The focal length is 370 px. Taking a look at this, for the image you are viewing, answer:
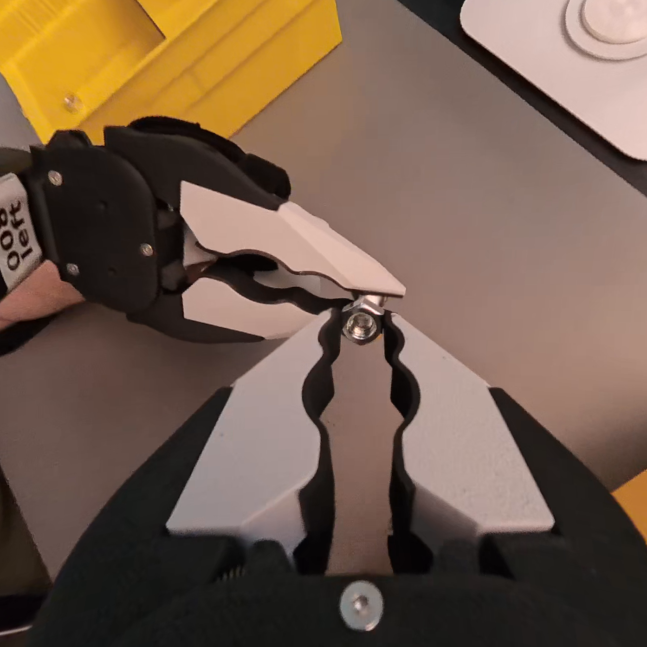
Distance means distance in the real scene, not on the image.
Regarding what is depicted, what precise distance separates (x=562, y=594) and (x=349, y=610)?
31 mm

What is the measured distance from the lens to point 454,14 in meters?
0.34

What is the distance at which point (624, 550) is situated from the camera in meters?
0.05

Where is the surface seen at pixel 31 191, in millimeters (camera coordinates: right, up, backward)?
(-118, 53, -177)

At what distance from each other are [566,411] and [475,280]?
4.60 inches

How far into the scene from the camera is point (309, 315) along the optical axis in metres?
0.17

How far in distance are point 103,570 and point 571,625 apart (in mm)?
68

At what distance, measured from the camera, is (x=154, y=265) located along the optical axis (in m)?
0.18

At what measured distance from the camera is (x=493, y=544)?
0.184ft

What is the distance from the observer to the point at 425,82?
1.104ft

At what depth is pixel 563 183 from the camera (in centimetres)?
27.8

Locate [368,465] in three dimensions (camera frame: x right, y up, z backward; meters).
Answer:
(0.038, -0.112, -0.280)

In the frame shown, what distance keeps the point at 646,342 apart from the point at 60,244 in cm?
35.0

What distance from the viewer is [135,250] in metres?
0.18

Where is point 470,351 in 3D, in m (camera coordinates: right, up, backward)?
(0.116, -0.023, -0.274)

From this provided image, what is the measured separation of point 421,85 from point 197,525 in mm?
382

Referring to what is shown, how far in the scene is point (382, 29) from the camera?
0.36m

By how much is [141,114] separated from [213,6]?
0.10 m
